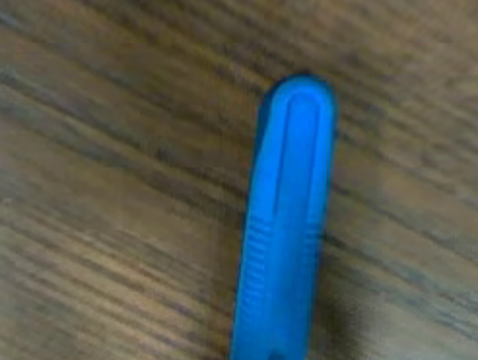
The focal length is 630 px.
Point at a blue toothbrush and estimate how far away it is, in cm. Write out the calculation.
Pixel: (296, 109)
Endpoints: (231, 343), (304, 353)
Span in pixels = sqrt((304 - 231)^2 + (353 - 343)^2) = 74 px
True span ≈ 1.1 cm
Distance from the camera = focal length * true span / span in pixels = 630 * 1.1 / 74 = 9.4 cm
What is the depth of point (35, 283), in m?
0.100
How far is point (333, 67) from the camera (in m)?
0.095
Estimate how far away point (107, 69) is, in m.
0.093
